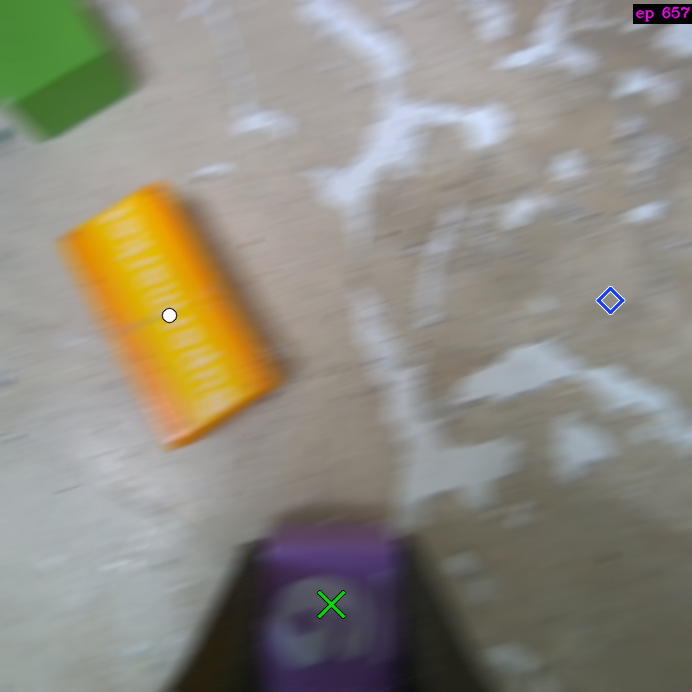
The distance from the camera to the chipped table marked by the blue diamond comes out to 11.4 cm.
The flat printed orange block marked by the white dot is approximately 2.9 cm in width.
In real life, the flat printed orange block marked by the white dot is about 5.8 cm long.
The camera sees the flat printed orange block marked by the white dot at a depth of 9.6 cm.
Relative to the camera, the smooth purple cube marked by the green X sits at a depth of 8.0 cm.
